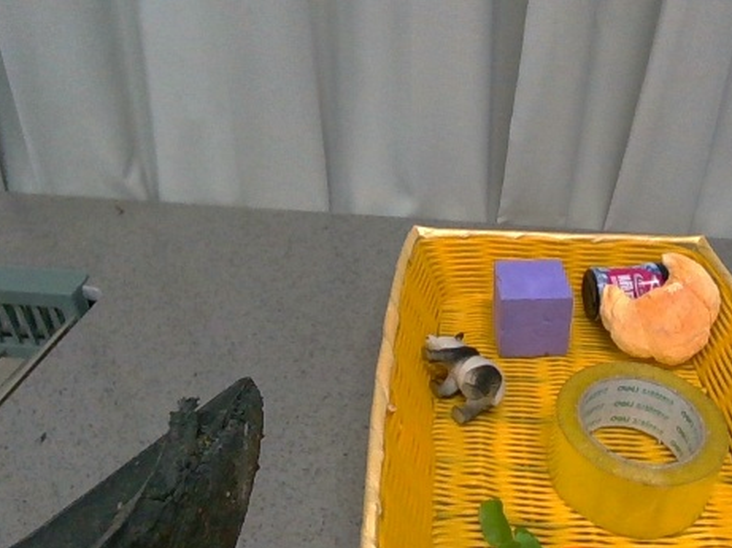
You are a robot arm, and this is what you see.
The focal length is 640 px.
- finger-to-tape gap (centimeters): 30.0
